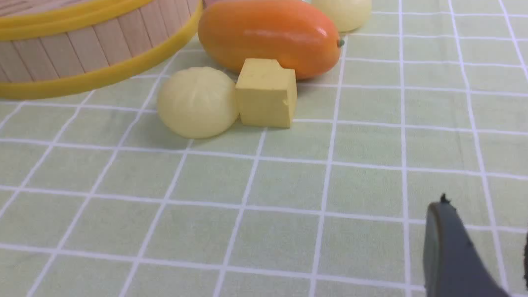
> Please say whether the yellow cube at (265, 91) is too wide for gripper fingers that open to 3 centimetres. Answer in JSON.
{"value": true}
> To place the yellow cube at (265, 91) at the mango, would a person move it down or up in the picture? Answer in JSON.
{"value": "up"}
